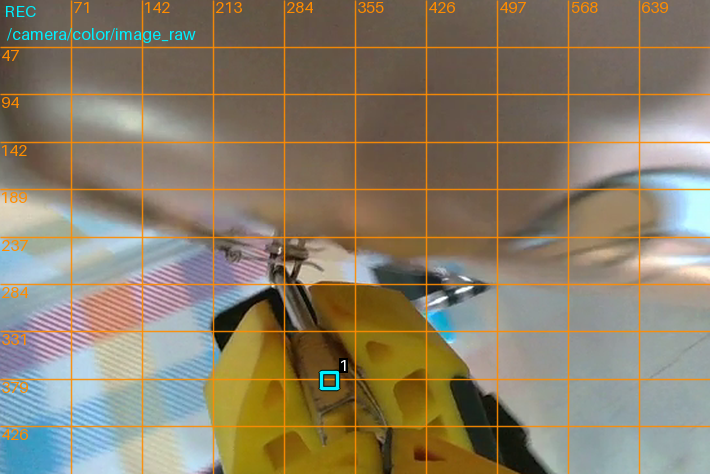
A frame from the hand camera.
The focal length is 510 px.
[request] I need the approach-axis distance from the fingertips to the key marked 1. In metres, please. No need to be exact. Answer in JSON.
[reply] {"result_m": 0.01}
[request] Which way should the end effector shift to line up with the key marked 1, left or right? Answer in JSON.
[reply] {"result": "left"}
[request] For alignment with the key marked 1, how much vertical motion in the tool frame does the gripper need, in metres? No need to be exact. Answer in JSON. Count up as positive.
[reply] {"up_m": 0.01}
